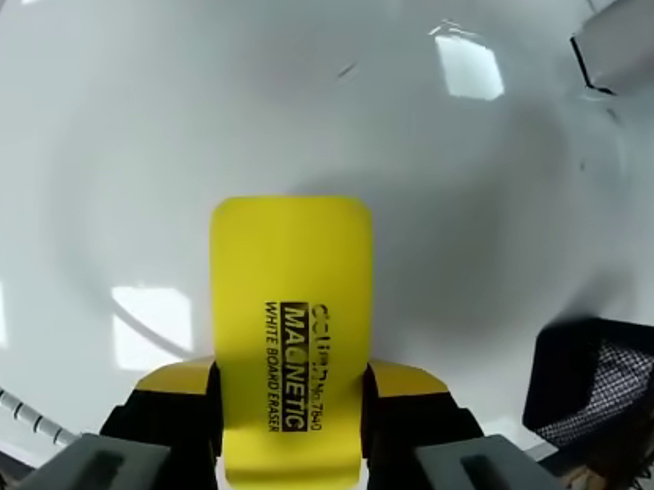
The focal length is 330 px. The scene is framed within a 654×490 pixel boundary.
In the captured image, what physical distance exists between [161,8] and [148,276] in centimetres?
17.7

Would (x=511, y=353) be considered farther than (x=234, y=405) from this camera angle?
Yes

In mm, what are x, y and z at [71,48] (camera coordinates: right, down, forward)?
(-179, -138, 152)

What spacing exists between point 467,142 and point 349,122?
0.235ft

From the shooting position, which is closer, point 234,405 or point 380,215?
point 234,405

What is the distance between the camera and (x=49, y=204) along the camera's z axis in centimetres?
14.8

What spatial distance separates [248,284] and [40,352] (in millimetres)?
176

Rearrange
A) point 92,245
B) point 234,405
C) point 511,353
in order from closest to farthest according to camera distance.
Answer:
point 234,405 < point 92,245 < point 511,353

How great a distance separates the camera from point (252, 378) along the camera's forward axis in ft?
0.298

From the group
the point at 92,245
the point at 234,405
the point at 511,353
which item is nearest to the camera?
the point at 234,405

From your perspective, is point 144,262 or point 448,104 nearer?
point 144,262

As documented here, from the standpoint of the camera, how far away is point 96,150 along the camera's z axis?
0.504ft

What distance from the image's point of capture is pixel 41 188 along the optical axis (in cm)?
14.8

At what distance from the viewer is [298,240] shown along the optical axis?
0.305 feet

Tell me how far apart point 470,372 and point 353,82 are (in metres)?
0.179

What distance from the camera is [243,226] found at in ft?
0.301

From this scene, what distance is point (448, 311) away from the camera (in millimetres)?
171

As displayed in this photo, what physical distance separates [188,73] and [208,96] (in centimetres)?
2.3

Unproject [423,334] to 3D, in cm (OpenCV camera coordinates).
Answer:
(5.2, 4.8, 16.9)

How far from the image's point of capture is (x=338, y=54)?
17.1cm

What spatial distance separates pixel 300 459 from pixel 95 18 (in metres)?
0.289

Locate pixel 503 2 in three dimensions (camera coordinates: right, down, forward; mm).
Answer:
(152, -191, 189)

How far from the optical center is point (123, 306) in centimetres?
15.3
